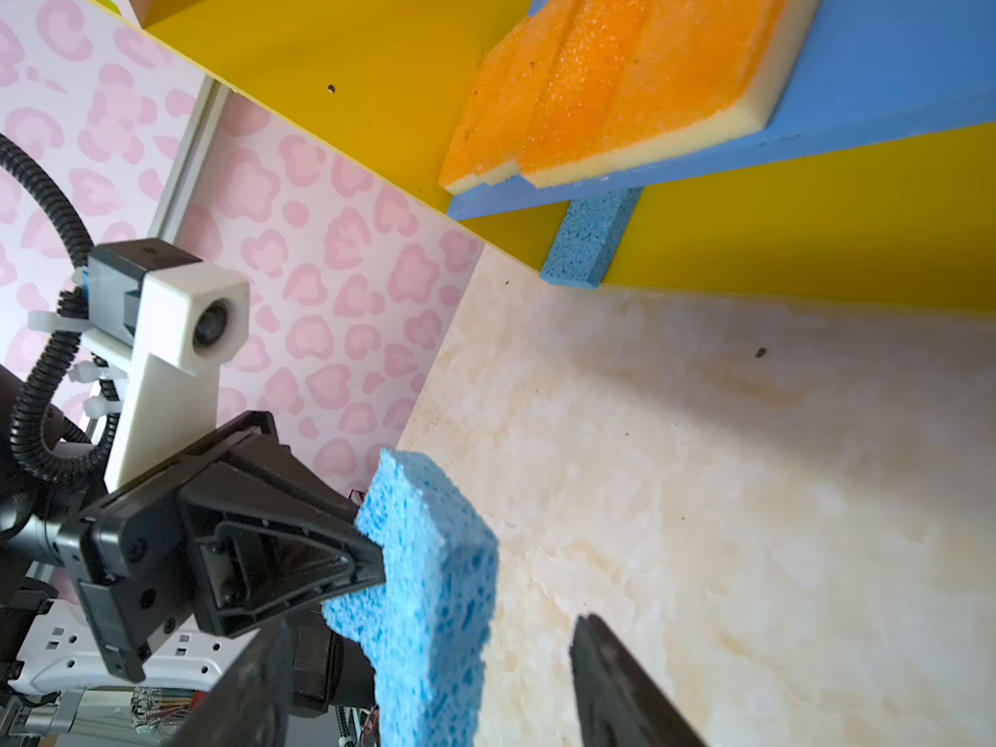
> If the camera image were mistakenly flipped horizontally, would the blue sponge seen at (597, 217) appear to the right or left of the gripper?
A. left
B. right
A
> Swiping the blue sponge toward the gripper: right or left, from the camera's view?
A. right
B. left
B
